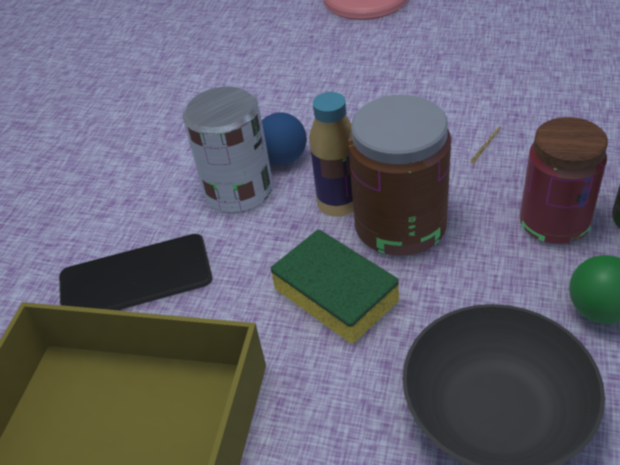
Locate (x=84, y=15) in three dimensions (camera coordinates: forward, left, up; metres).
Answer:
(1.081, 0.340, 0.329)

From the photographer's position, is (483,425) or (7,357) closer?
(483,425)

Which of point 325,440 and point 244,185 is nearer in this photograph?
point 325,440

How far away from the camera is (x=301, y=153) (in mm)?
769

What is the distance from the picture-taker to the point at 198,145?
684 mm

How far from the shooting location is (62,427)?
1.901ft

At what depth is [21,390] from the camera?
602 mm

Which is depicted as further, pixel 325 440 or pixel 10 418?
pixel 10 418

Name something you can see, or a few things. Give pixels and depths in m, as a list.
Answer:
- bottle (331, 154): 0.665 m
- ball (597, 289): 0.567 m
- jar (400, 173): 0.597 m

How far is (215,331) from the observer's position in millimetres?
574

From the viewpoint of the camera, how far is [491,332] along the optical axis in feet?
1.91

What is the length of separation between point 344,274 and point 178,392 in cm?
17.2

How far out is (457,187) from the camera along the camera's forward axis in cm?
73.5

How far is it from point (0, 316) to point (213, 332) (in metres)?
0.24

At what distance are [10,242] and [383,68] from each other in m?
0.48

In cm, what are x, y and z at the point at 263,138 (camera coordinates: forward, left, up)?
(70.8, 4.6, 9.3)

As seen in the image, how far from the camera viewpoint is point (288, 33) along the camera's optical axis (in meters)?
0.98

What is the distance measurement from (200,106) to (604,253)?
402 millimetres
